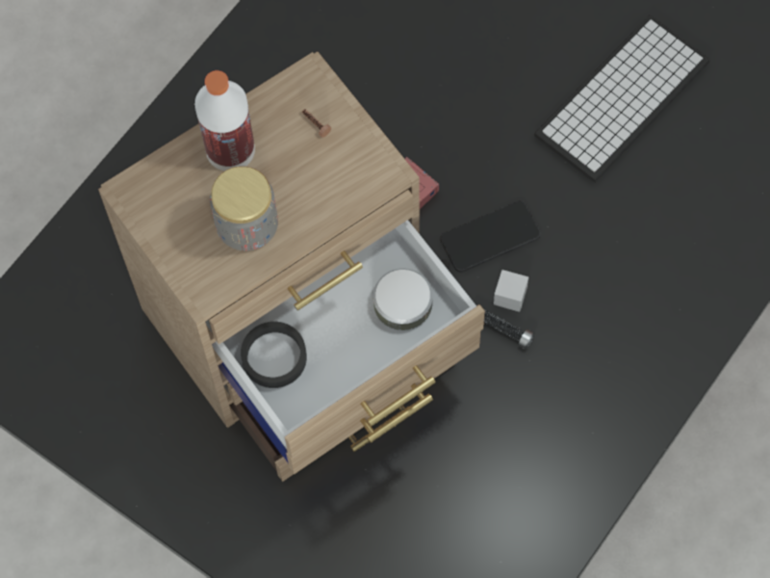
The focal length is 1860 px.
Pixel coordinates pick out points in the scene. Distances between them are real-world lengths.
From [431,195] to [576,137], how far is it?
258mm

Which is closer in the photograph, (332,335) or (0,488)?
(332,335)

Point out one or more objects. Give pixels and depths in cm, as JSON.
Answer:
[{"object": "bolt", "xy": [321, 128], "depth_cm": 258.2}]

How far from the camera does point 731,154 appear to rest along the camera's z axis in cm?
306.4

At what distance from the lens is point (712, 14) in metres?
3.166

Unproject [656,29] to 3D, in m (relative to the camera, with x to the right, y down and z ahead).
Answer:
(0.458, -0.437, 3.138)

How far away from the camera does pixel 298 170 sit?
257.7cm

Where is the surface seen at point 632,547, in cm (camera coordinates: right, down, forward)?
(48.8, 50.9, 366.9)

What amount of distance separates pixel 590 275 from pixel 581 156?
0.676 ft

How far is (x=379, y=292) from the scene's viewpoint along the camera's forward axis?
2.648 meters

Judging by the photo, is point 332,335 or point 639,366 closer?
point 332,335

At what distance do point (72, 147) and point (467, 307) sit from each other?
164.4 cm

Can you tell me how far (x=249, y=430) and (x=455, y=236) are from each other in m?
0.467

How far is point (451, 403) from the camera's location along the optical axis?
2905 mm

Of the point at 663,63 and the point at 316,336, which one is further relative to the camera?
the point at 663,63

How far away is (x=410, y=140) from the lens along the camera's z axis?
3084 millimetres

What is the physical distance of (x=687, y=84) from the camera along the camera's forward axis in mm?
3111

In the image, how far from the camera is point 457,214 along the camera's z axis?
303.0cm
